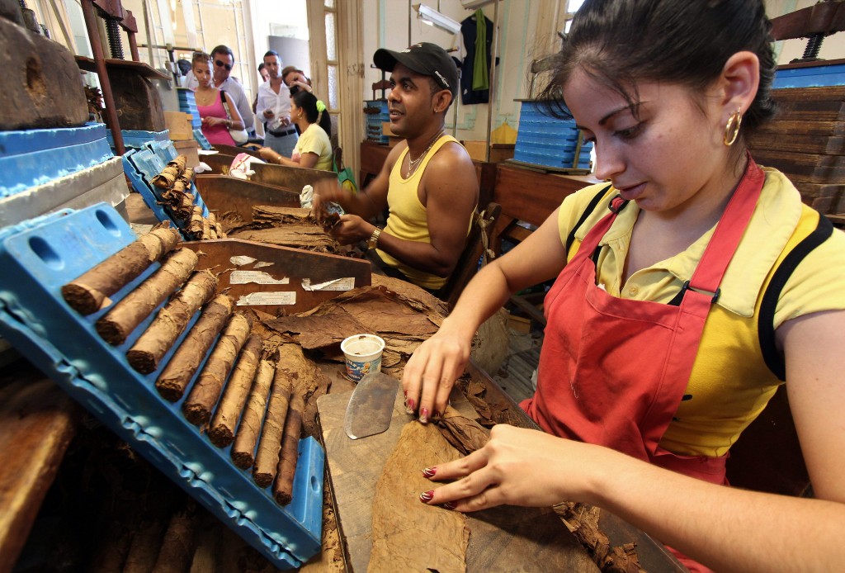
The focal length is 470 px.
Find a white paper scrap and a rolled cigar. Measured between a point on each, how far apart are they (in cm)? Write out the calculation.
White paper scrap: at (268, 298), depth ≈ 100.1 cm
Rolled cigar: at (118, 271), depth ≈ 49.7 cm
Offset in the image plane ≈ 4.3 cm
Depth offset = 100.1 - 49.7 = 50.4 cm
Distance = √(offset in the image plane² + depth offset²) = √(4.3² + 50.4²) = 50.6 cm
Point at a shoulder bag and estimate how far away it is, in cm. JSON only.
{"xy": [233, 132], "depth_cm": 300.3}
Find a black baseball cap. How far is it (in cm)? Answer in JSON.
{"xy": [422, 63], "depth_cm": 126.8}
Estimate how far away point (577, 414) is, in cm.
74.9
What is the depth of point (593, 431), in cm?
71.8
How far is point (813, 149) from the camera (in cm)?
104.0
